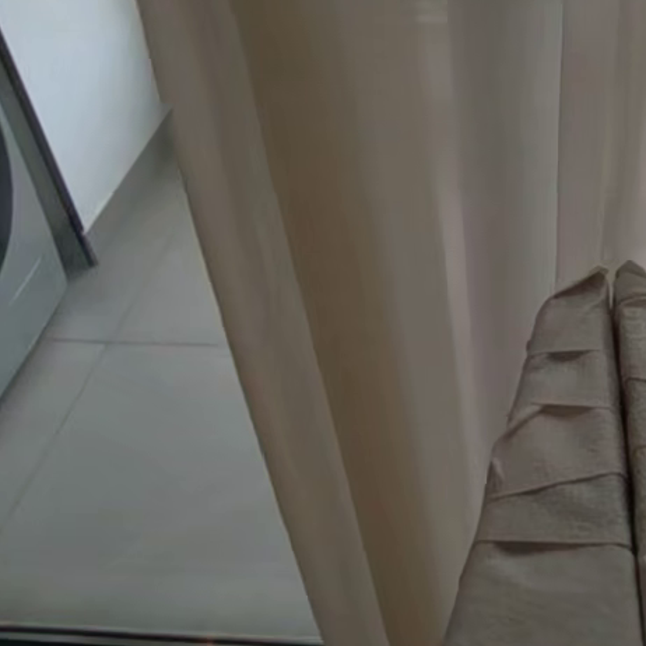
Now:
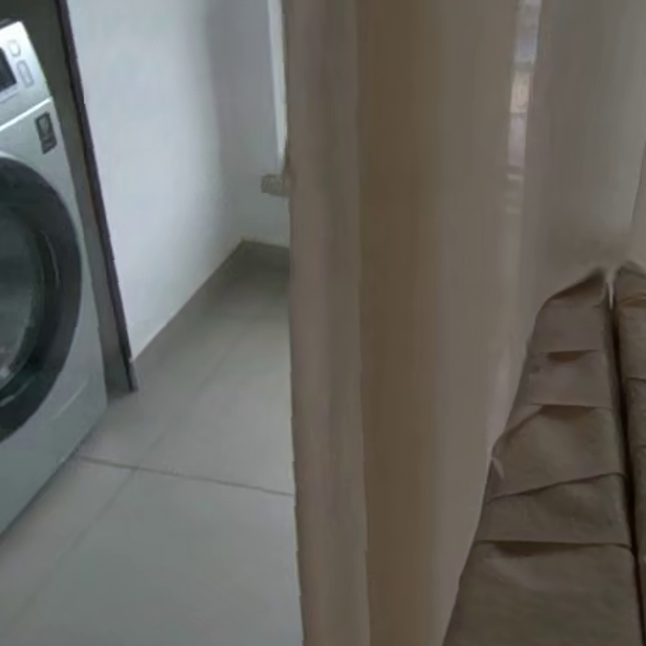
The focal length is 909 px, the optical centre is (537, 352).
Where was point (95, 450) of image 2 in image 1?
[65, 331]
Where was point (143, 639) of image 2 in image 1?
[147, 508]
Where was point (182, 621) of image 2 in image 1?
[184, 486]
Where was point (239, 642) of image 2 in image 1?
[245, 498]
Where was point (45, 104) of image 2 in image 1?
out of view
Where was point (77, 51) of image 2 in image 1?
out of view
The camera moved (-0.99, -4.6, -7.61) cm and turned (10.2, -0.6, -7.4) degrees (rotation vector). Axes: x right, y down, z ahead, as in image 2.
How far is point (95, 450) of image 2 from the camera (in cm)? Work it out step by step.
Match in image 1: (65, 331)
Lens distortion: small
Corrected for the turn = (65, 331) rotated by (-10.2, 0.6, 7.4) degrees = (70, 433)
Parallax in x = 70 - 95 = -25 px
Pixels from centre = 70 - 537 = -467 px
Depth = (focal length * move right - pixels from centre * move ahead) / parallax = (909 * (-0.99) - (-467) * (-7.61)) / (-25) = (-899.91 - 3553.87) / (-25) = -4453.78 / (-25) = 178.2 cm
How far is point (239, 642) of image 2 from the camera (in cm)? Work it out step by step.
Match in image 1: (245, 498)
Lens distortion: small
Corrected for the turn = (245, 498) rotated by (-10.2, 0.6, 7.4) degrees = (216, 629)
Parallax in x = 216 - 239 = -23 px
Pixels from centre = 216 - 537 = -321 px
Depth = (focal length * move right - pixels from centre * move ahead) / parallax = (909 * (-0.99) - (-321) * (-7.61)) / (-23) = (-899.91 - 2442.81) / (-23) = -3342.72 / (-23) = 145.3 cm
